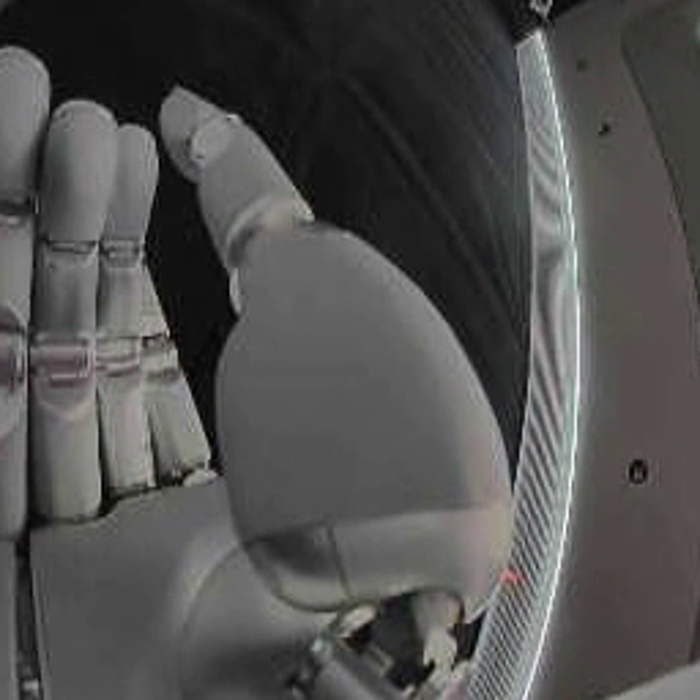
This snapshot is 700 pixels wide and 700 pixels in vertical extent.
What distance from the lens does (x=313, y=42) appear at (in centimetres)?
84.3

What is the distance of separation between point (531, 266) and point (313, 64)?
1440mm

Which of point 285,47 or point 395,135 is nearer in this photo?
point 285,47

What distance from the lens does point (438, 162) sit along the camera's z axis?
1.230 metres

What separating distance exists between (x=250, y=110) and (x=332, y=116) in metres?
0.257

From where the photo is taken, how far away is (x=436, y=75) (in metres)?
1.295

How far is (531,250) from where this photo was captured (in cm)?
185.0

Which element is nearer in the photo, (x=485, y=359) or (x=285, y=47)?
(x=285, y=47)

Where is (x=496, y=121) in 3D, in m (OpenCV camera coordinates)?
(0.785, -0.847, 1.694)

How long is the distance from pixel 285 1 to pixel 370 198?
480 mm

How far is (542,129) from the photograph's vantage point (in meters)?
2.024

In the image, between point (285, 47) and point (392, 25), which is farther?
point (392, 25)

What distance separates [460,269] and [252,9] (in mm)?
921

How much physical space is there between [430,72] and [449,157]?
0.275 m

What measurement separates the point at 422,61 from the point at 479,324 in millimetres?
788

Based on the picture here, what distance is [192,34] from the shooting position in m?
0.590

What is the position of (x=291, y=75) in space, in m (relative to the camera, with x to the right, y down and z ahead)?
(-0.113, -0.525, 0.782)

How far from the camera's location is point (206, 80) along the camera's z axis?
0.613m

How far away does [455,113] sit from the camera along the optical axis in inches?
53.98

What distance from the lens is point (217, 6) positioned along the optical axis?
2.078ft

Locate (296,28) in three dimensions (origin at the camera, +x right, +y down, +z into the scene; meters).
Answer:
(-0.095, -0.657, 0.803)
